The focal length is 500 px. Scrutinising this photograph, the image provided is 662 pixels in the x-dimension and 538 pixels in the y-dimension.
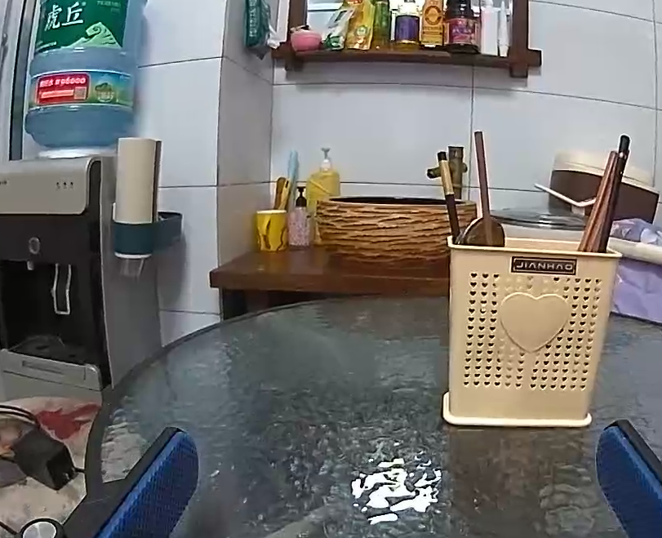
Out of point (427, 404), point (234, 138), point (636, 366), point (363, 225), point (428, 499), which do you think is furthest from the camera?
point (234, 138)

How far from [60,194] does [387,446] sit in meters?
0.805

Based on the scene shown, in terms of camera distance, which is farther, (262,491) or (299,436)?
(299,436)

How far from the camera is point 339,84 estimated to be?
1.423 meters

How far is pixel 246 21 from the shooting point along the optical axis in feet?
3.807

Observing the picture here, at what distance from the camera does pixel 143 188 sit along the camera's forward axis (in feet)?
3.044

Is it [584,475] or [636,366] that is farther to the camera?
[636,366]

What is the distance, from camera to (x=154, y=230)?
3.170 feet

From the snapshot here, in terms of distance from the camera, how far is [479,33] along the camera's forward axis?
1232 mm

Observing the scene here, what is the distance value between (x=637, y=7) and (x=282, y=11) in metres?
1.118

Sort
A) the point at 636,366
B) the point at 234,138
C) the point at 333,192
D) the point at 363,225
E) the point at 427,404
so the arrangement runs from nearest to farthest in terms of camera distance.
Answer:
the point at 427,404 → the point at 636,366 → the point at 363,225 → the point at 234,138 → the point at 333,192

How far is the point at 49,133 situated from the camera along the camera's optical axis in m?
0.931

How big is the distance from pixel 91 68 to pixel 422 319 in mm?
824

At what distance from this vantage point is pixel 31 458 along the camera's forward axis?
1.489ft

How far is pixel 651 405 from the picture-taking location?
16.26 inches

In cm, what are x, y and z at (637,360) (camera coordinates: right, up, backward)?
(38.0, -11.4, -53.4)

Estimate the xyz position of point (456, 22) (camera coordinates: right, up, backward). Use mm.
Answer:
(324, 677, -1221)

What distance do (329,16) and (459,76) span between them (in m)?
0.439

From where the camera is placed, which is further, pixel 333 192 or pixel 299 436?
pixel 333 192

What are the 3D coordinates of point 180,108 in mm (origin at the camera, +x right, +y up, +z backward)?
(-359, 372, -1100)

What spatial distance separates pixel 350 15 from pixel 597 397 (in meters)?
1.227

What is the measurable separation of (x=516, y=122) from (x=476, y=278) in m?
1.149

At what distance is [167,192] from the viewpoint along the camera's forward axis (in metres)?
1.140
